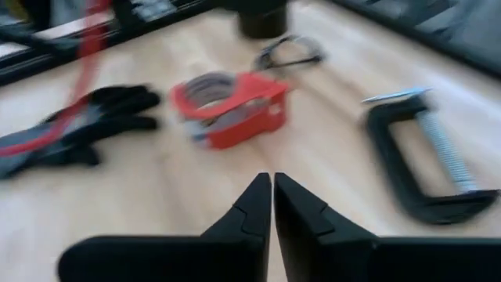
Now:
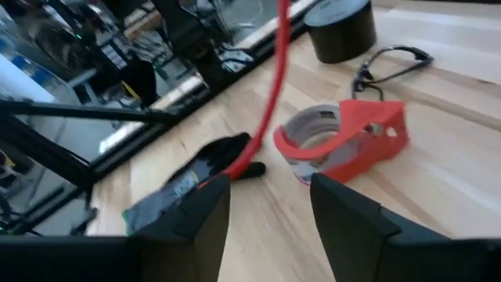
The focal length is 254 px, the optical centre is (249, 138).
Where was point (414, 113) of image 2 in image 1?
[299, 99]
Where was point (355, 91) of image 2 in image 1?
[258, 68]
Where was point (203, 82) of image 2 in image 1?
[114, 22]
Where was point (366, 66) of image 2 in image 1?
[269, 50]
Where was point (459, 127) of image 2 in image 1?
[325, 116]
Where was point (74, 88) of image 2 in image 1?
out of view
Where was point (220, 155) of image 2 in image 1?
[114, 103]
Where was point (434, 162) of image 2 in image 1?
[301, 140]
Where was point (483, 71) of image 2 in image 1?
[352, 77]
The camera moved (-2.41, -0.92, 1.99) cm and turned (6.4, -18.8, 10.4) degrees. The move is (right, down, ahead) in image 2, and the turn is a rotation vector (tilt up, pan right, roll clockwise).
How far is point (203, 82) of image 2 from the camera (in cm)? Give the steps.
Same point in image 1: (114, 22)
Lens distortion: small
With the camera's turn undone = (114, 22) rotated by (-6.4, 18.8, -10.4) degrees = (197, 81)
Parallax in x = 197 - 203 = -6 px, too small to triangulate
Estimated depth ≈ 59.1 cm
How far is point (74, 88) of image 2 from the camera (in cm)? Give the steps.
Same point in image 1: out of view, so can't triangulate
Estimated depth ≈ 217.9 cm
